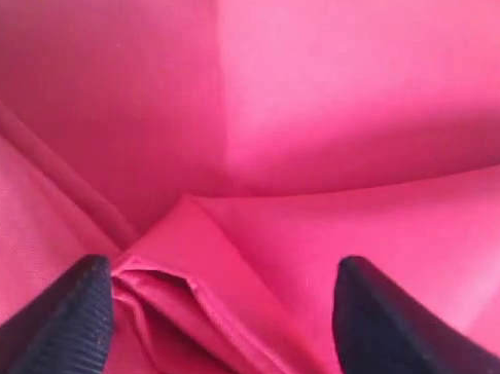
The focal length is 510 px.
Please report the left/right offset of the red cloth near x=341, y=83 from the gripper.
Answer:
right 1.8 in
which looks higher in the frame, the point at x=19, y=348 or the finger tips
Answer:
the finger tips
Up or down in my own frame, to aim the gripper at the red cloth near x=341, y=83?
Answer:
up
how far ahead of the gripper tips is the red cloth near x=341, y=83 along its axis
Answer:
around 3.6 in
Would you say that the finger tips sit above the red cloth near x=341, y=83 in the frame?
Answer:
no
